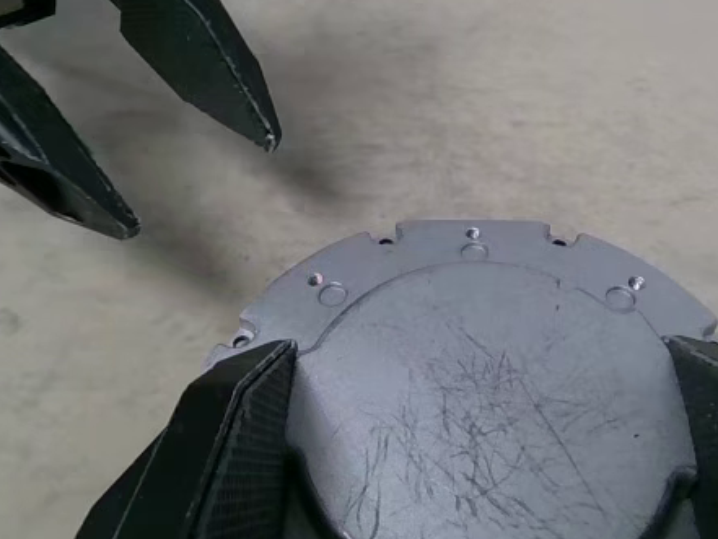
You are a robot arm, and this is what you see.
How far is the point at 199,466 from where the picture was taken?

6.7 cm or so.

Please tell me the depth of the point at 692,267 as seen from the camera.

Estimated at 14.6 cm.

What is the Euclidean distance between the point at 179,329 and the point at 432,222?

Roughly 6.0 cm in a straight line.

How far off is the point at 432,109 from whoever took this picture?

Estimated at 19.1 cm.

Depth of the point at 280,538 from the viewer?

Roughly 8.7 cm from the viewpoint.

